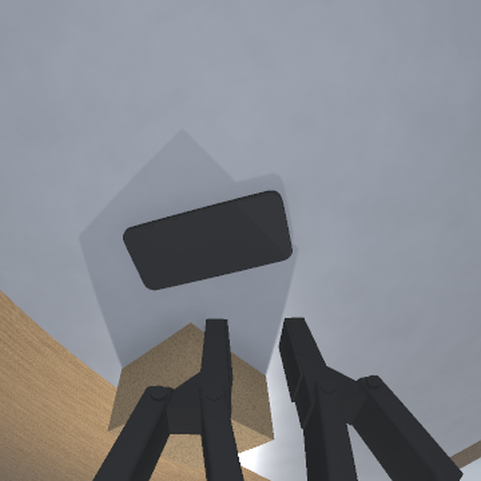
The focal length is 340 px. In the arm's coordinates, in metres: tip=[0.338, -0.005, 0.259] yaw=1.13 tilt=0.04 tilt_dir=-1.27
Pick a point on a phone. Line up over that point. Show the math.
Phone: pixel (210, 241)
Going straight down, the gripper lands at: (229, 167)
Gap right in the image ~ -0.015 m
Gap up in the image ~ -0.070 m
Image right, in the arm's axes = (cos(yaw), sin(yaw)) = (cos(1.13), sin(1.13)) = (0.427, 0.904)
Image up, in the arm's axes = (-sin(yaw), cos(yaw)) = (-0.904, 0.427)
Move = gap right * image right + gap up * image up = -0.015 * (0.427, 0.904) + (-0.070) * (-0.904, 0.427) = (0.057, -0.043) m
New position = tip + move = (0.338, -0.005) + (0.057, -0.043) = (0.395, -0.048) m
Distance to move = sqrt(0.057**2 + (-0.043)**2) = 0.071 m
Lined up already (within 0.02 m)? 0.071 >= 0.02, so no
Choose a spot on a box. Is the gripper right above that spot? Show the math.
Box: pixel (178, 368)
Going straight down, the gripper lands at: (229, 167)
Gap right in the image ~ -0.046 m
Gap up in the image ~ -0.192 m
Image right, in the arm's axes = (cos(yaw), sin(yaw)) = (cos(1.13), sin(1.13)) = (0.427, 0.904)
Image up, in the arm's axes = (-sin(yaw), cos(yaw)) = (-0.904, 0.427)
Move = gap right * image right + gap up * image up = -0.046 * (0.427, 0.904) + (-0.192) * (-0.904, 0.427) = (0.154, -0.124) m
New position = tip + move = (0.338, -0.005) + (0.154, -0.124) = (0.492, -0.129) m
Distance to move = sqrt(0.154**2 + (-0.124)**2) = 0.198 m
Lined up (within 0.02 m)? 0.198 >= 0.02, so no
